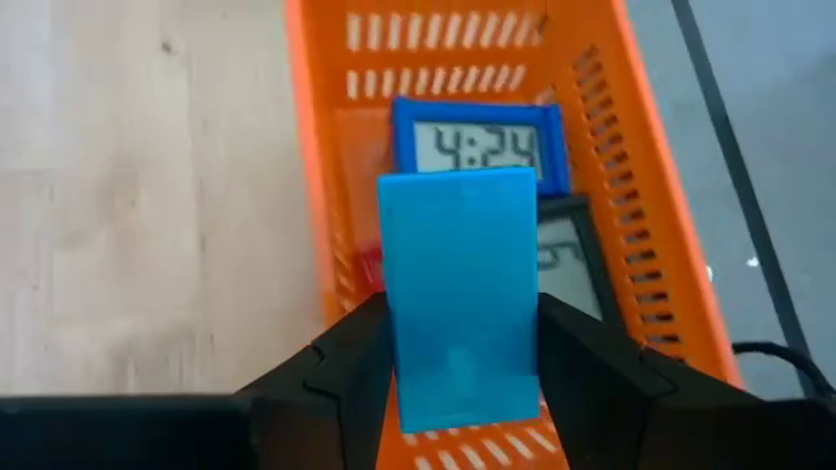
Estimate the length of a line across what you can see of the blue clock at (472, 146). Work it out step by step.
Real span ≈ 6.3 cm
Opposite edges: (392, 143), (565, 150)
Span in pixels = √((565 - 392)² + (150 - 143)²) = 173 px
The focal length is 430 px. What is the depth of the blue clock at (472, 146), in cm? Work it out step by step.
Depth = focal length × real span / span in pixels = 430 × 6.3 / 173 = 15.7 cm
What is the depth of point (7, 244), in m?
0.142
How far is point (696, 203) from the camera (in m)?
1.254
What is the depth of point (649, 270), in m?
0.138
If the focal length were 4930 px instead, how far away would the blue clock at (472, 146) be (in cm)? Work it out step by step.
Depth = focal length × real span / span in pixels = 4930 × 6.3 / 173 = 179.5 cm
